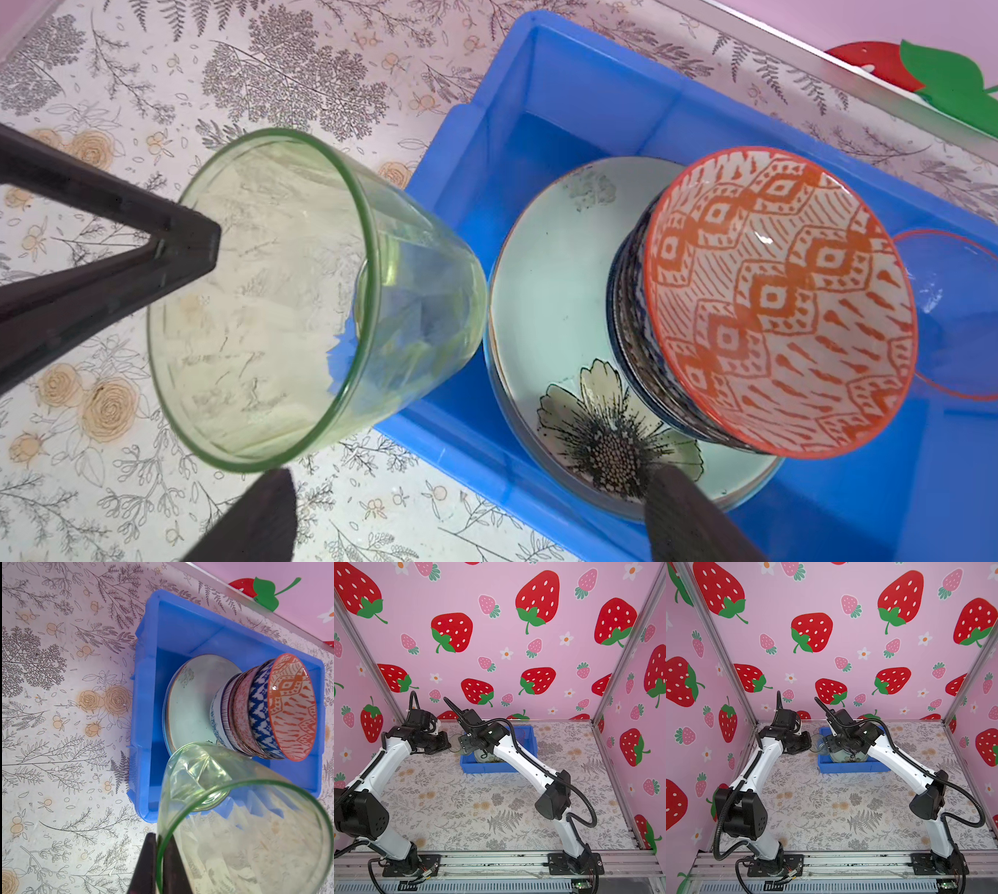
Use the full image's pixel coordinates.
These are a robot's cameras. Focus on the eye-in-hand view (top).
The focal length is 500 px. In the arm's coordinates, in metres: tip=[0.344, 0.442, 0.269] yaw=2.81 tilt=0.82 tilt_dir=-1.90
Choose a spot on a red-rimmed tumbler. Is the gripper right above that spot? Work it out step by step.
Red-rimmed tumbler: pixel (979, 322)
Where the gripper would land: (466, 445)
Offset right in the picture ≈ 0.336 m
Offset up in the picture ≈ 0.063 m
Picture right, in the arm's axes = (cos(yaw), sin(yaw)) = (cos(2.81), sin(2.81)) = (-0.946, 0.326)
Picture up, in the arm's axes = (-sin(yaw), cos(yaw)) = (-0.326, -0.946)
Move = offset right * picture right + offset up * picture up = 0.336 * (-0.946, 0.326) + 0.063 * (-0.326, -0.946) = (-0.338, 0.050) m
Target = tip + move = (0.344, 0.442) + (-0.338, 0.050) = (0.006, 0.492) m
Length of the move = sqrt((-0.338)^2 + 0.050^2) = 0.342 m
Lined up (within 0.02 m)? 0.342 >= 0.02, so no
